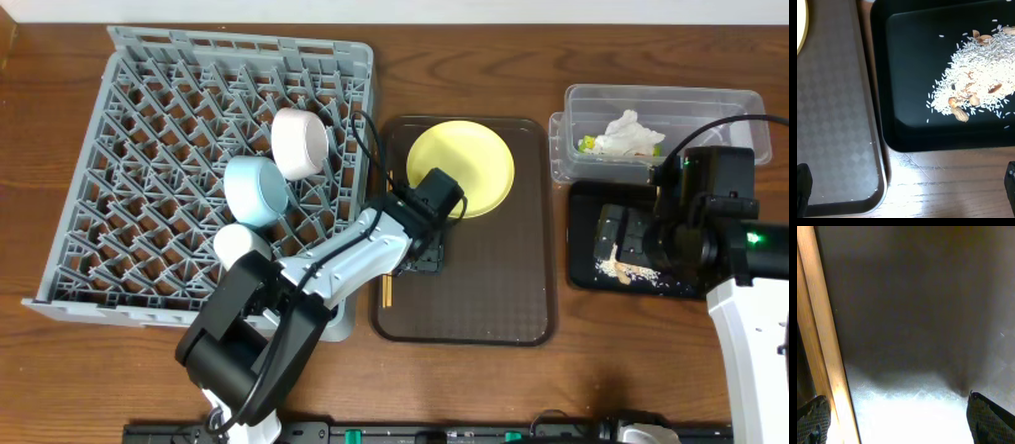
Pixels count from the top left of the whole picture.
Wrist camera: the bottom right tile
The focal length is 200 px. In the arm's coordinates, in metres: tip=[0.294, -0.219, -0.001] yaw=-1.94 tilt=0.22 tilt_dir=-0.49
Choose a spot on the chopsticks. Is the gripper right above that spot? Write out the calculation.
Chopsticks: pixel (825, 317)
Spot straight below the gripper: (893, 396)
Gap right in the image ≈ -0.031 m
Gap up in the image ≈ 0.043 m
Image right, in the arm's axes = (cos(yaw), sin(yaw)) = (cos(-1.94), sin(-1.94)) = (-0.361, -0.933)
Image up, in the arm's axes = (-sin(yaw), cos(yaw)) = (0.933, -0.361)
Move = gap right × image right + gap up × image up = -0.031 × (-0.361, -0.933) + 0.043 × (0.933, -0.361) = (0.051, 0.013) m
Goal = tip + move = (0.294, -0.219) + (0.051, 0.013) = (0.345, -0.206) m
Distance to move = √(0.051² + 0.013²) = 0.053 m
Lined up (within 0.02 m)? 0.053 ≥ 0.02, so no
